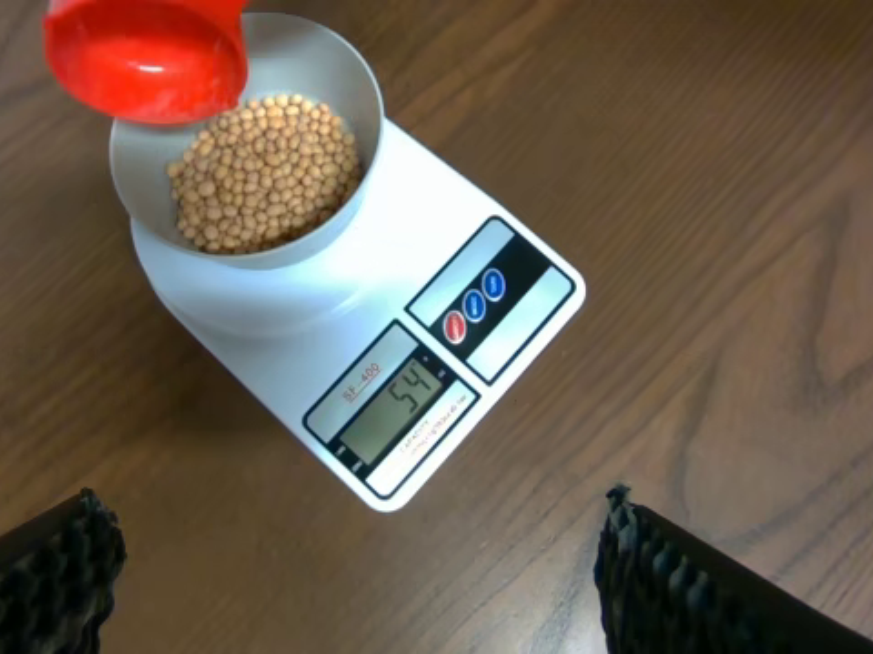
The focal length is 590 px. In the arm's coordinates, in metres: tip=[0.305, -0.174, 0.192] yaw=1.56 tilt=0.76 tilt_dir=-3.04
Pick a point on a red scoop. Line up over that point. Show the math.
Red scoop: at (146, 55)
Where the gripper would land: (402, 516)
Offset right in the image ≈ -0.089 m
Offset up in the image ≈ 0.163 m
Image right, in the arm's axes = (cos(yaw), sin(yaw)) = (cos(1.56), sin(1.56)) = (0.011, 1.000)
Image up, in the arm's axes = (-sin(yaw), cos(yaw)) = (-1.000, 0.011)
Move = offset right × image right + offset up × image up = -0.089 × (0.011, 1.000) + 0.163 × (-1.000, 0.011) = (-0.164, -0.087) m
Goal = tip + move = (0.305, -0.174) + (-0.164, -0.087) = (0.141, -0.261) m
Distance to move = √((-0.164)² + (-0.087)²) = 0.186 m
Lined up before moving (within 0.02 m)? 0.186 ≥ 0.02, so no
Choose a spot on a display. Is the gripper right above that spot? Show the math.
Display: at (397, 406)
Where the gripper would land: (402, 516)
Offset right in the image ≈ -0.002 m
Offset up in the image ≈ 0.051 m
Image right, in the arm's axes = (cos(yaw), sin(yaw)) = (cos(1.56), sin(1.56)) = (0.011, 1.000)
Image up, in the arm's axes = (-sin(yaw), cos(yaw)) = (-1.000, 0.011)
Move = offset right × image right + offset up × image up = -0.002 × (0.011, 1.000) + 0.051 × (-1.000, 0.011) = (-0.051, -0.001) m
Goal = tip + move = (0.305, -0.174) + (-0.051, -0.001) = (0.254, -0.175) m
Distance to move = √((-0.051)² + (-0.001)²) = 0.051 m
Lined up (within 0.02 m)? 0.051 ≥ 0.02, so no
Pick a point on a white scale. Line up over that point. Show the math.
White scale: at (381, 336)
Where the gripper would land: (402, 516)
Offset right in the image ≈ -0.009 m
Offset up in the image ≈ 0.084 m
Image right, in the arm's axes = (cos(yaw), sin(yaw)) = (cos(1.56), sin(1.56)) = (0.011, 1.000)
Image up, in the arm's axes = (-sin(yaw), cos(yaw)) = (-1.000, 0.011)
Move = offset right × image right + offset up × image up = -0.009 × (0.011, 1.000) + 0.084 × (-1.000, 0.011) = (-0.084, -0.008) m
Goal = tip + move = (0.305, -0.174) + (-0.084, -0.008) = (0.221, -0.182) m
Distance to move = √((-0.084)² + (-0.008)²) = 0.084 m
Lined up before moving (within 0.02 m)? 0.084 ≥ 0.02, so no
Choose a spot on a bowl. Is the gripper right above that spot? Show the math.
Bowl: at (304, 60)
Where the gripper would land: (402, 516)
Offset right in the image ≈ -0.042 m
Offset up in the image ≈ 0.207 m
Image right, in the arm's axes = (cos(yaw), sin(yaw)) = (cos(1.56), sin(1.56)) = (0.011, 1.000)
Image up, in the arm's axes = (-sin(yaw), cos(yaw)) = (-1.000, 0.011)
Move = offset right × image right + offset up × image up = -0.042 × (0.011, 1.000) + 0.207 × (-1.000, 0.011) = (-0.207, -0.040) m
Goal = tip + move = (0.305, -0.174) + (-0.207, -0.040) = (0.098, -0.214) m
Distance to move = √((-0.207)² + (-0.040)²) = 0.211 m
Lined up (within 0.02 m)? 0.211 ≥ 0.02, so no
